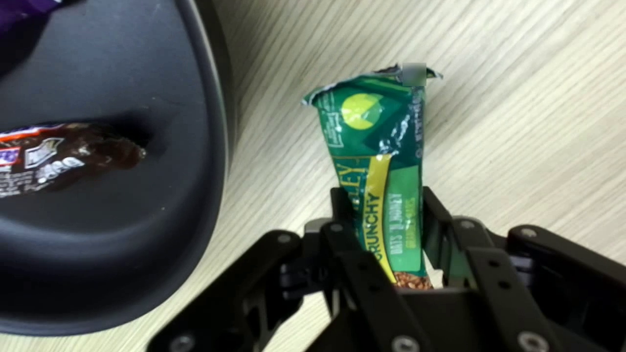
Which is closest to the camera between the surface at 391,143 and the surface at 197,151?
The surface at 391,143

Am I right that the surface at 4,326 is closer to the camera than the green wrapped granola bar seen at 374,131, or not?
No

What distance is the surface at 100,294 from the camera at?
21.6 cm

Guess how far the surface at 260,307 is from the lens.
9.8 cm

